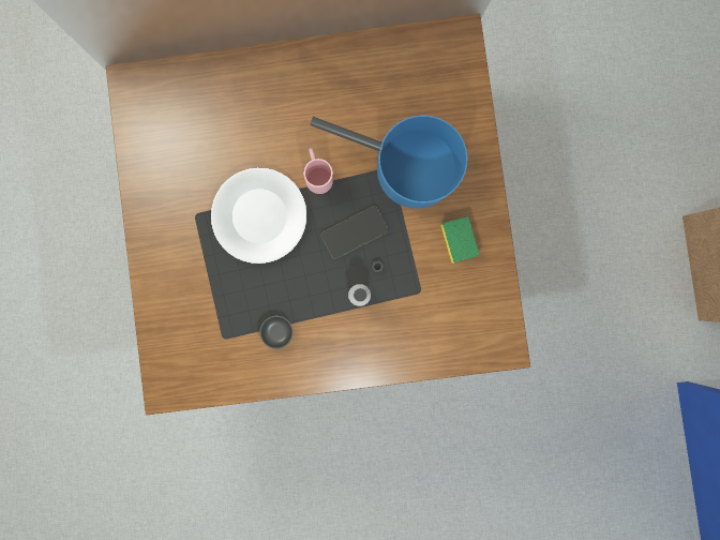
true distance the mug near (318,175) to the pot near (414,159): 24cm.
camera range to the sponge near (460,239): 151cm.
distance camera to the pot near (414,159): 154cm.
viewer distance to the bowl near (276,332): 151cm.
the mug near (318,175) z-depth: 153cm.
the sponge near (460,239) to the bowl near (276,332) dist: 49cm.
deeper object, the spot at (175,470) vs the spot at (245,216): The spot at (175,470).
the spot at (378,230) distance to camera: 153cm.
